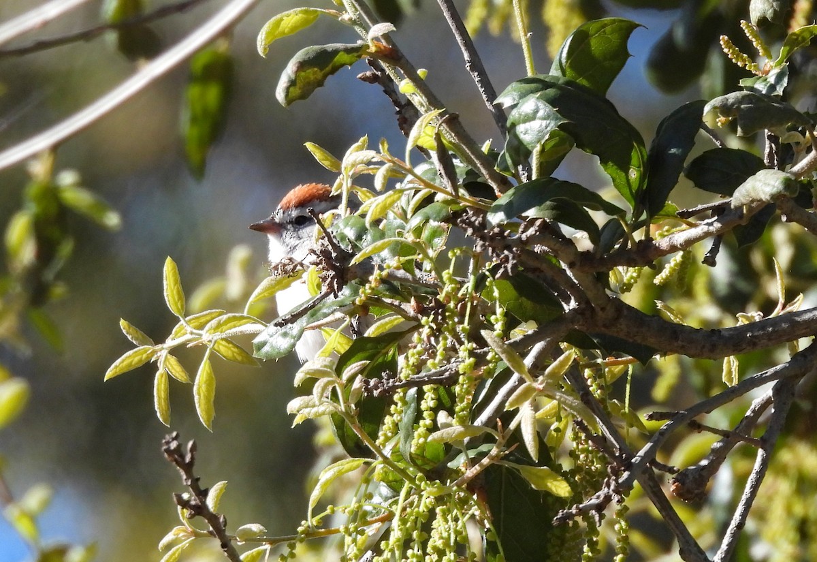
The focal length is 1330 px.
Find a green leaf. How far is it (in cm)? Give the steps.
Position in the image: (577, 124)
Edges: (505, 91), (645, 165)
Size in the image = √((645 - 505)² + (165 - 91)²) = 158 px
Real size ≈ 4.2 cm
Distance from the camera = focal length × real size / size in the image = 1330 × 4.2 / 158 = 35.4 cm
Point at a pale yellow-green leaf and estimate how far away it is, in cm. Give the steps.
Position in the image: (205, 393)
Edges: (204, 357), (208, 429)
Size in the image = √((208 - 204)² + (429 - 357)²) = 72 px
Real size ≈ 2.1 cm
Distance from the camera = focal length × real size / size in the image = 1330 × 2.1 / 72 = 38.8 cm
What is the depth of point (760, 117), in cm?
34.9
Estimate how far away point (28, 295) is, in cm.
52.3
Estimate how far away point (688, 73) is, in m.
0.517
